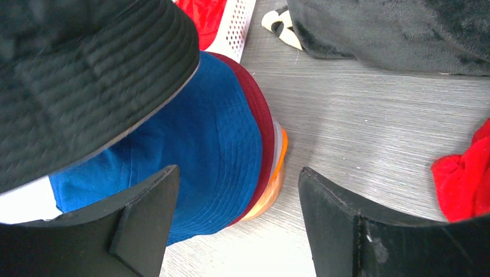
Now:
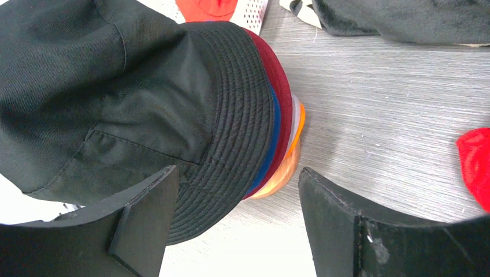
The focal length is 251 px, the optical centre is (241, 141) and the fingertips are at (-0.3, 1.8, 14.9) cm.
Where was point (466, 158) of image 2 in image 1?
[441, 184]
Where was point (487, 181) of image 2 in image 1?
[460, 207]
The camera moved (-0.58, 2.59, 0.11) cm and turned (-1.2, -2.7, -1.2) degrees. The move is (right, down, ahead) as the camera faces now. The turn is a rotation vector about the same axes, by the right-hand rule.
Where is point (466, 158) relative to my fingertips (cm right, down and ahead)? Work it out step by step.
Match in image 1: (441, 184)
Lens distortion: small
Corrected for the turn = (441, 184) rotated by (1.2, 2.7, 1.2) degrees = (459, 185)
Shift in y = 185 - 158 = 27 px
Pixels from centre = 185 - 141 = 44 px
Depth = (focal length * move down - pixels from centre * move ahead) / shift = (251 * 2.59 - 44 * 0.11) / 27 = (650.09 - 4.84) / 27 = 645.25 / 27 = 23.9 cm
Right of the camera ≈ 21.7 cm
Down from the camera ≈ 1.6 cm
Offset = (right, down, depth) - fingertips = (21.7, 1.6, 23.9) - (-0.3, 1.8, 14.9) = (22.0, -0.2, 9.0) cm
If I closed now, would that point be between the fingertips? no
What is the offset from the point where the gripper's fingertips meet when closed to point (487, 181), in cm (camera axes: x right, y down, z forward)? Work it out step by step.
Match in image 1: (460, 207)
Lens distortion: small
Corrected for the turn = (460, 207) rotated by (1.2, 2.7, 1.2) degrees = (479, 209)
Shift in y = 209 - 181 = 28 px
Pixels from centre = 209 - 141 = 68 px
Depth = (focal length * move down - pixels from centre * move ahead) / shift = (251 * 2.59 - 68 * 0.11) / 28 = (650.09 - 7.48) / 28 = 642.61 / 28 = 23.0 cm
Right of the camera ≈ 22.8 cm
Down from the camera ≈ 3.7 cm
Offset = (right, down, depth) - fingertips = (22.8, 3.7, 23.0) - (-0.3, 1.8, 14.9) = (23.1, 1.9, 8.1) cm
If I closed now, would that point be between the fingertips? no
